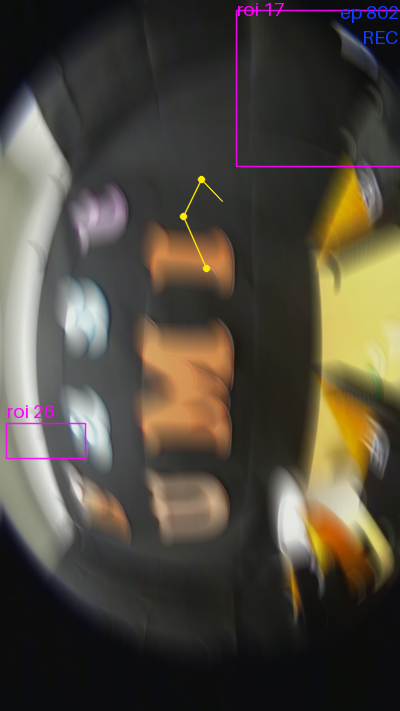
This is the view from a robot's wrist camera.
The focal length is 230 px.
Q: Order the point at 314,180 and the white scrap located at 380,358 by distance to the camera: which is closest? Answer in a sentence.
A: For the point at 314,180 versus the white scrap located at 380,358, closer to the camera is the white scrap located at 380,358.
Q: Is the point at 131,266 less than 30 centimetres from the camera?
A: No
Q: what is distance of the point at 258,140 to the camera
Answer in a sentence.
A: As far as I can tell, the point at 258,140 is 46.8 centimetres from the camera.
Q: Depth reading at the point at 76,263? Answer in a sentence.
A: Measured from the camera, the point at 76,263 is 65.8 centimetres away.
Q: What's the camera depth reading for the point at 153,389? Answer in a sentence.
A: The z-distance from the camera to the point at 153,389 is 64.0 centimetres.
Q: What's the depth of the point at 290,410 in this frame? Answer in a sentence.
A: The point at 290,410 has a depth from the camera of 65.7 centimetres.
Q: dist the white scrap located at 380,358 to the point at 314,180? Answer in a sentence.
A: Going straight from the white scrap located at 380,358 to the point at 314,180 covers 67.2 centimetres.
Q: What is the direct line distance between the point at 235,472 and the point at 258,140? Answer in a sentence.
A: The segment joining the point at 235,472 and the point at 258,140 has a length of 113.7 centimetres.
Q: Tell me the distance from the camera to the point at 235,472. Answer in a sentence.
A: The estimated depth of the point at 235,472 from the camera is 64.5 centimetres.
